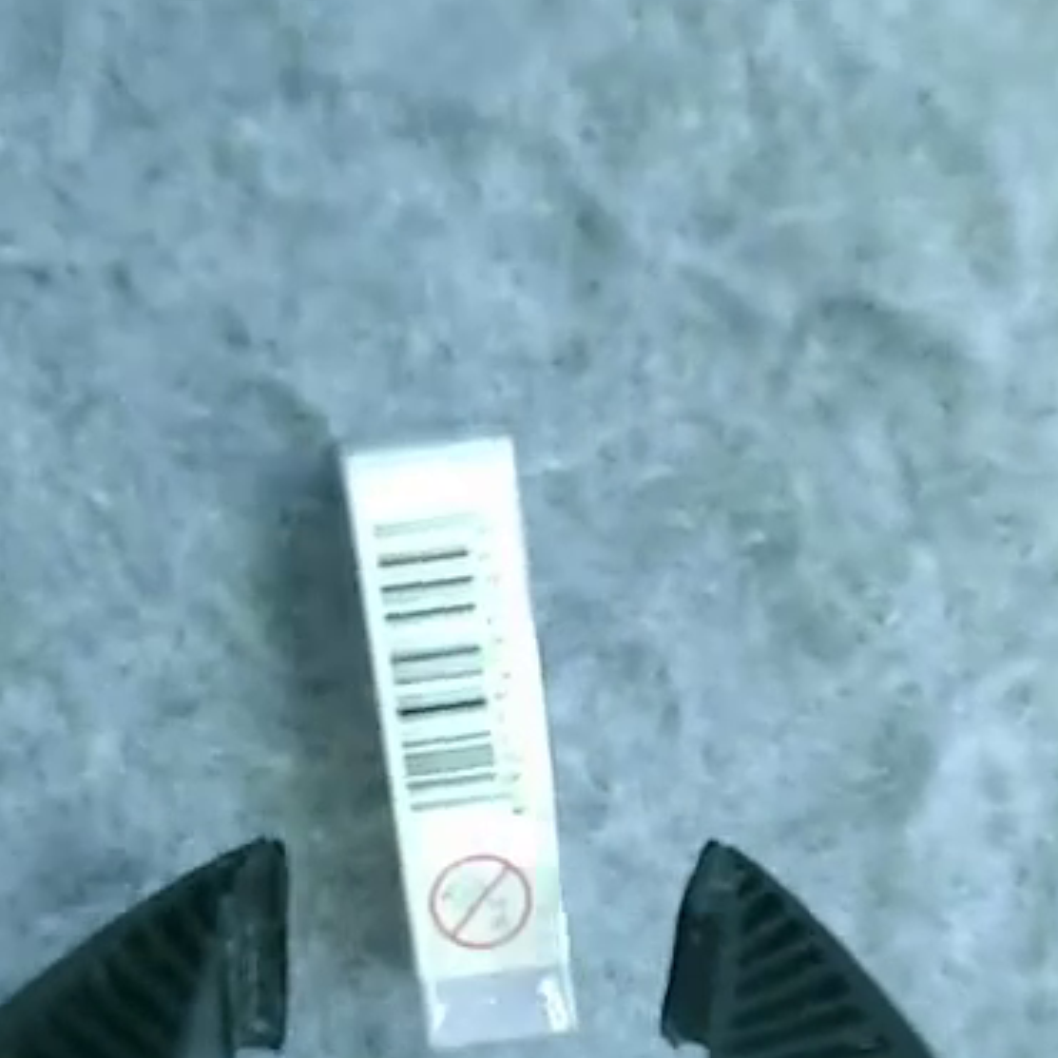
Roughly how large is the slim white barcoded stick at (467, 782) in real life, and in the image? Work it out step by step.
Physical size ≈ 6.3 cm
Edges: (426, 444), (499, 1039)
Size in the image = √((499 - 426)² + (1039 - 444)²) = 599 px
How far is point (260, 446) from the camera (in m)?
0.13
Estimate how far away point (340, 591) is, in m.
0.13
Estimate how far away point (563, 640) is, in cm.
13.6
